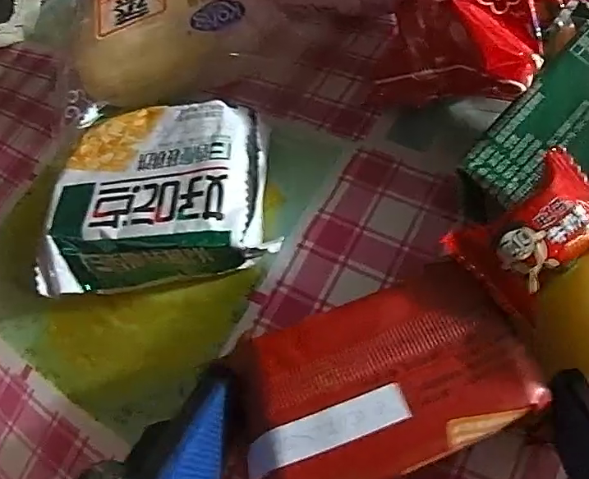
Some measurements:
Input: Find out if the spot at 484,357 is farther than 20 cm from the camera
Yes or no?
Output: no
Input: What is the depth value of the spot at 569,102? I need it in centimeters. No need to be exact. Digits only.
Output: 12
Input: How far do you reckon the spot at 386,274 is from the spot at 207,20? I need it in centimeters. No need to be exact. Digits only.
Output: 11
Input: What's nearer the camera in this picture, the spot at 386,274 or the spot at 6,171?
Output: spot at 386,274
